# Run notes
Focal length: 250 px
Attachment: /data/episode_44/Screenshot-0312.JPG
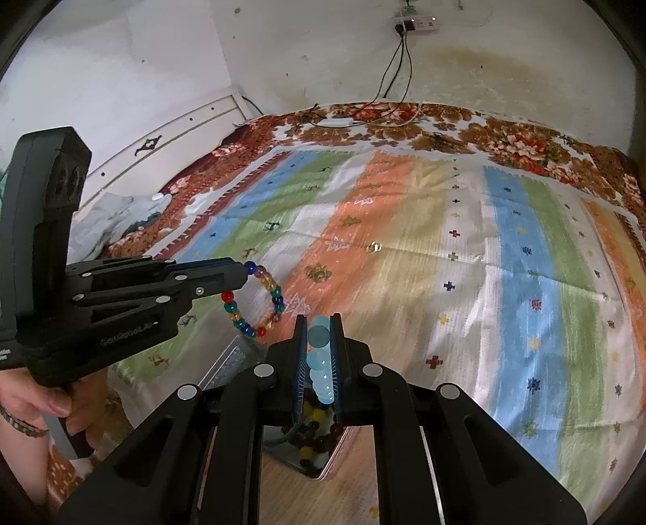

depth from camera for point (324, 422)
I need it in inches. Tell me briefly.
8.0 inches or so.

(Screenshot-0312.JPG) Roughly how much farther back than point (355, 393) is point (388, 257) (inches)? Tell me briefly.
11.7 inches, approximately.

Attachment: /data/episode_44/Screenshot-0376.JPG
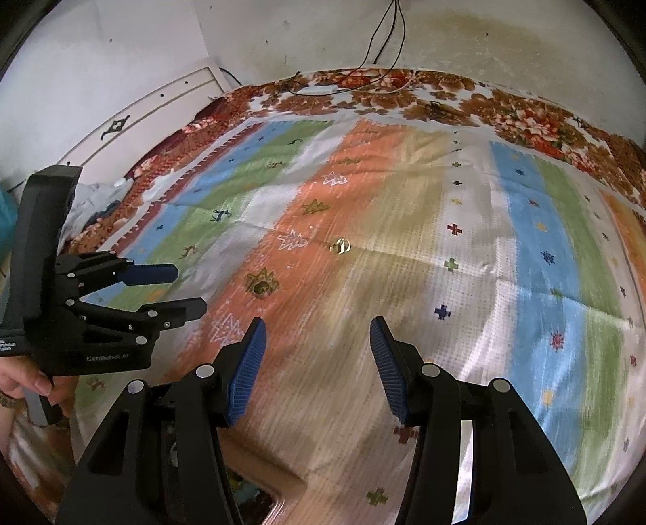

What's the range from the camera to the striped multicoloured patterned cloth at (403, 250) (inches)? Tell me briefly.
10.4 inches.

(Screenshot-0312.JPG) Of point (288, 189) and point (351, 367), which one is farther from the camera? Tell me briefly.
Point (288, 189).

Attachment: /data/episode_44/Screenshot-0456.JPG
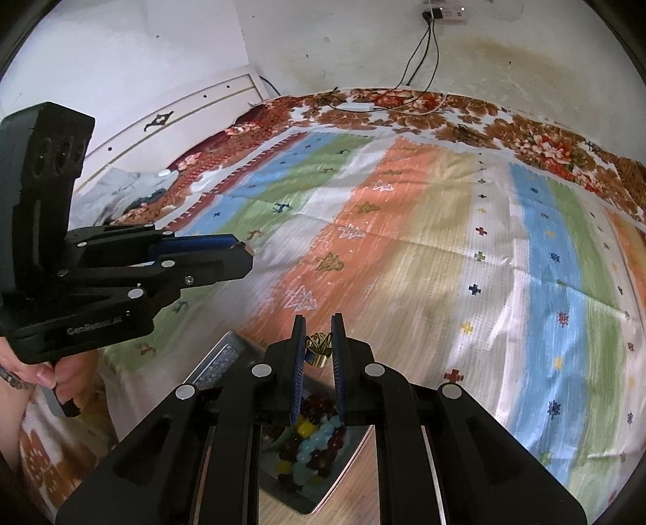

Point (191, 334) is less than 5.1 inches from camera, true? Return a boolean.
false

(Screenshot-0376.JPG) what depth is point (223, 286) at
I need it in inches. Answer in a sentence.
It's 10.7 inches away.

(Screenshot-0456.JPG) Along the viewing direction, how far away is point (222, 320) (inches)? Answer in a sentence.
The camera is 10.9 inches from point (222, 320).

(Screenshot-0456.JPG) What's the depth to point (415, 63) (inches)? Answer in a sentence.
Its depth is about 26.4 inches.

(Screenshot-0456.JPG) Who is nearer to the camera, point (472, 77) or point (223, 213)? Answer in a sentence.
The nearer one is point (223, 213).

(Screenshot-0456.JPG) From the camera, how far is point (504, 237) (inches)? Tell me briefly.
About 11.8 inches.

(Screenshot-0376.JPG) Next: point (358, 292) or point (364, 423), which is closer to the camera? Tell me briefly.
Should be point (364, 423).

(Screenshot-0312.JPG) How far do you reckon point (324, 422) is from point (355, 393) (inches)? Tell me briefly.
Straight line: 6.9 inches.

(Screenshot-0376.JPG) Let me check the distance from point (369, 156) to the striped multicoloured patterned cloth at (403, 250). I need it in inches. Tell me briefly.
Roughly 9.0 inches in a straight line.

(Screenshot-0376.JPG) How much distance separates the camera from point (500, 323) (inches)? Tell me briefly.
Maybe 7.4 inches.

